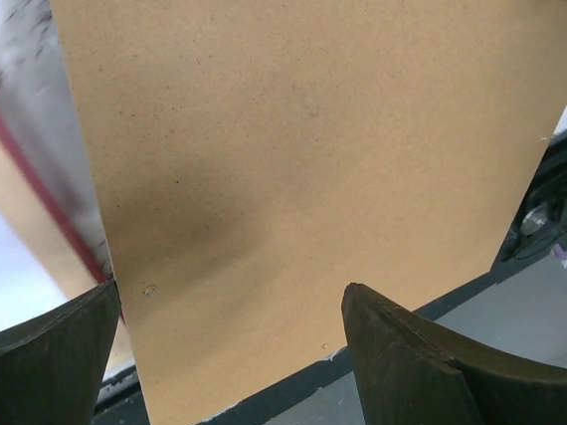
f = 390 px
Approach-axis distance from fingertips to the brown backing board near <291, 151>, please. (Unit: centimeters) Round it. Approximately 5 cm
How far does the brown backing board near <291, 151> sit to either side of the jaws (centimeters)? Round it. Right by 2 cm
